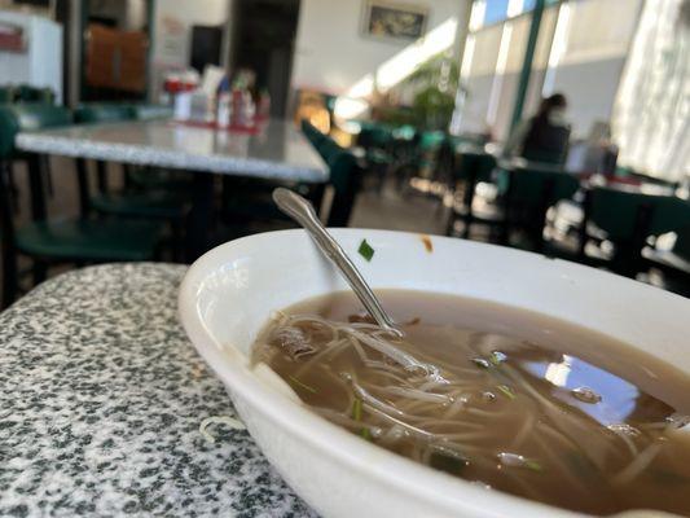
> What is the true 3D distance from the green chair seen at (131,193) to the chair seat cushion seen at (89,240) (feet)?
2.7 feet
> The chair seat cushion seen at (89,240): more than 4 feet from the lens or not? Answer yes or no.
Yes.
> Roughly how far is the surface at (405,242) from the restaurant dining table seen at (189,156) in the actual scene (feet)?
It's about 3.2 feet.
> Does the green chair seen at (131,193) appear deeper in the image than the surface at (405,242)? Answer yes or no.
Yes.
